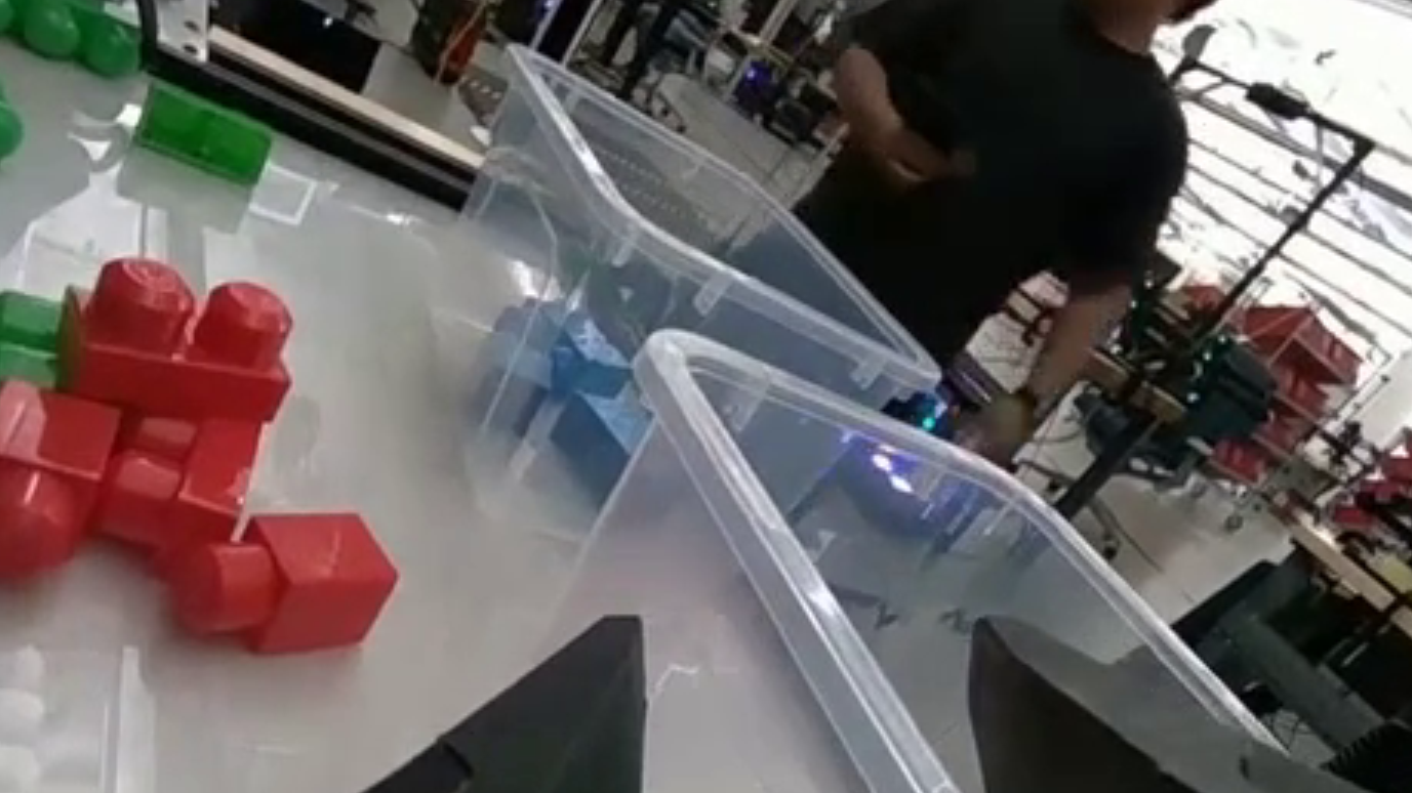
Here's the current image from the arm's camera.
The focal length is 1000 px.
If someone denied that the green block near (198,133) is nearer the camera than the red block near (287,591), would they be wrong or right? right
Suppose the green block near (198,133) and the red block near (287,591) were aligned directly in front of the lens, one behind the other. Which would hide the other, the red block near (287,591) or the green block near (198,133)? the red block
